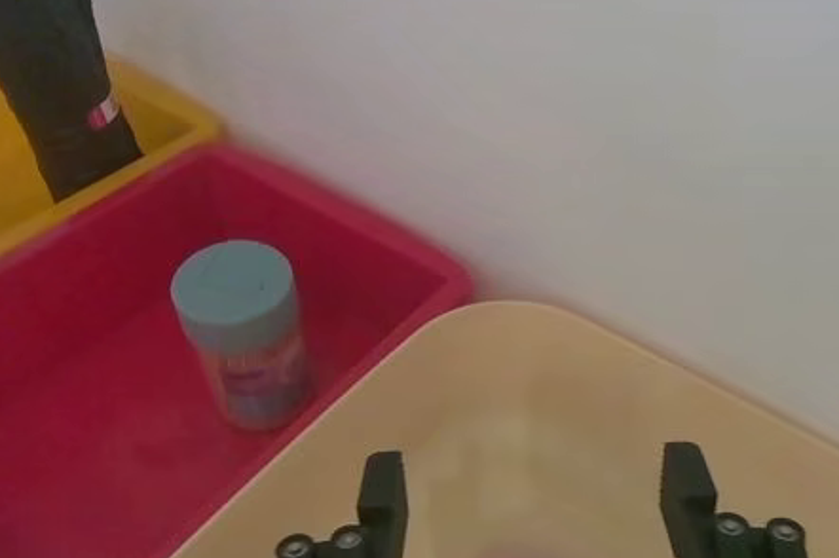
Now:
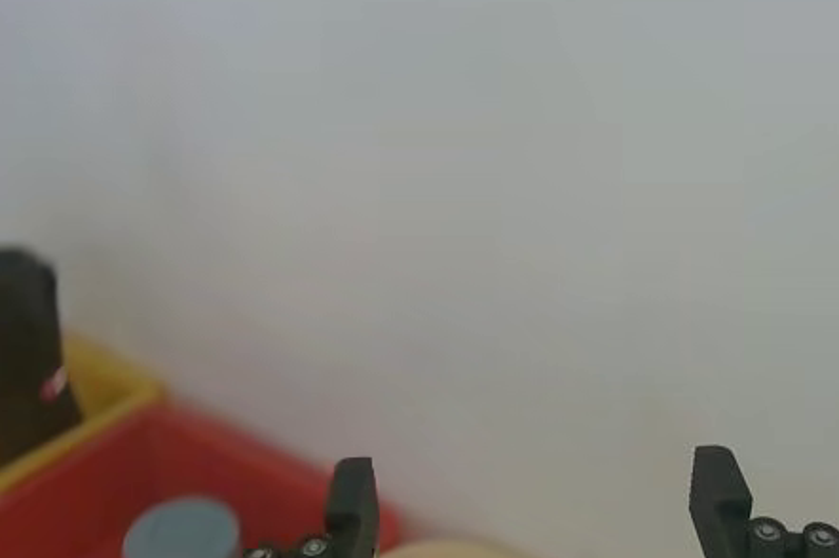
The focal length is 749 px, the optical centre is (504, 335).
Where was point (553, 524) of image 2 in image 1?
[642, 290]
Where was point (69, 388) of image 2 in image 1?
[123, 119]
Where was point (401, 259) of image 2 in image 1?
out of view
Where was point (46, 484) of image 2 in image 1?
[103, 220]
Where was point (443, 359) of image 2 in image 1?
[521, 85]
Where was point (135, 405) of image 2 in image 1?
[193, 141]
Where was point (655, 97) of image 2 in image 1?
out of view
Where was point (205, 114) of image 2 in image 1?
out of view
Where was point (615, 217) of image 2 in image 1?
out of view
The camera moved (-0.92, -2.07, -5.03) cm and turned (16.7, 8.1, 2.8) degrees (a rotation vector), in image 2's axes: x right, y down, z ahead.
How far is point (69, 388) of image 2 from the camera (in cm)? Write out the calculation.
Match in image 1: (123, 119)
Lens distortion: small
Without the rotation = (123, 119) rotated by (-16.7, -8.1, -2.8) degrees = (-9, 357)
Shift in x = -9 - 69 = -78 px
Pixels from centre = -9 - 504 = -513 px
Depth = (focal length * move right - pixels from centre * move ahead) / shift = (749 * (-0.92) - (-513) * (-5.03)) / (-78) = (-689.08 - 2580.39) / (-78) = -3269.47 / (-78) = 41.9 cm
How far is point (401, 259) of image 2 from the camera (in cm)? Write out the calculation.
Match in image 1: out of view, so can't triangulate
Depth by eye ~ 33.5 cm
